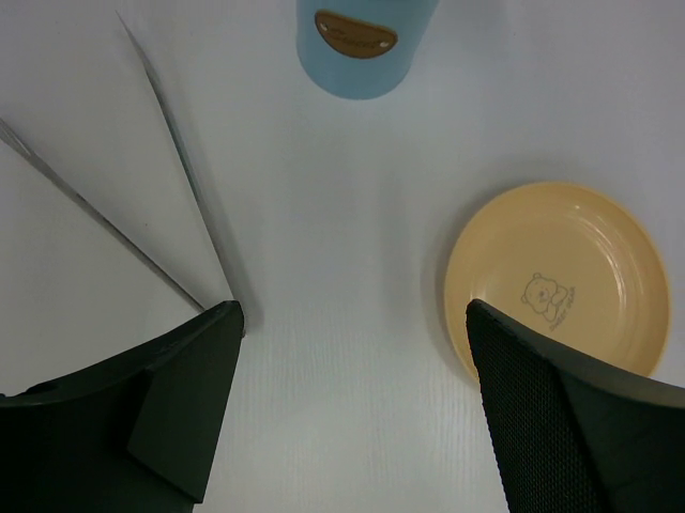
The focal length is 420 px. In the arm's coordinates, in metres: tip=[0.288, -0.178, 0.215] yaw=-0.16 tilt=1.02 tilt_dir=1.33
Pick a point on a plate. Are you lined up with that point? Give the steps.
Plate: at (552, 251)
Going straight down, the gripper lands at: (322, 313)
Gap right in the image ≈ 0.202 m
Gap up in the image ≈ 0.053 m
Image right, in the arm's axes = (cos(yaw), sin(yaw)) = (cos(-0.16), sin(-0.16)) = (0.987, -0.159)
Image up, in the arm's axes = (-sin(yaw), cos(yaw)) = (0.159, 0.987)
Move = gap right × image right + gap up × image up = 0.202 × (0.987, -0.159) + 0.053 × (0.159, 0.987) = (0.208, 0.020) m
New position = tip + move = (0.288, -0.178) + (0.208, 0.020) = (0.496, -0.158) m
Length of the move = √(0.208² + 0.020²) = 0.209 m
Lined up (within 0.02 m)? 0.209 ≥ 0.02, so no
